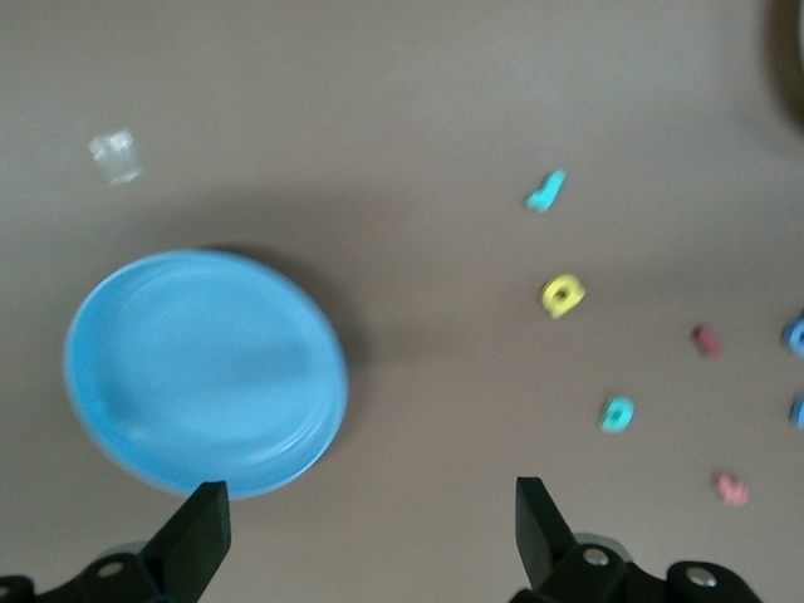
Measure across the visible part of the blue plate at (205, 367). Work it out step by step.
Physical size ~ 19.9 cm
Opposite edges: (64, 363), (347, 382)
Size in the image = sqrt((347 - 64)**2 + (382 - 363)**2) = 284 px
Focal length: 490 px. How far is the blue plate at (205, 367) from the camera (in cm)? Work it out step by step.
Distance from the camera = focal length * physical size / size in the image = 490 * 19.9 / 284 = 34.3 cm
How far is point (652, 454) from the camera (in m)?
0.420
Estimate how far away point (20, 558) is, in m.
0.429
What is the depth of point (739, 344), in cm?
38.8
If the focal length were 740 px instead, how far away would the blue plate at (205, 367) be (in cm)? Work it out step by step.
Distance from the camera = focal length * physical size / size in the image = 740 * 19.9 / 284 = 51.9 cm
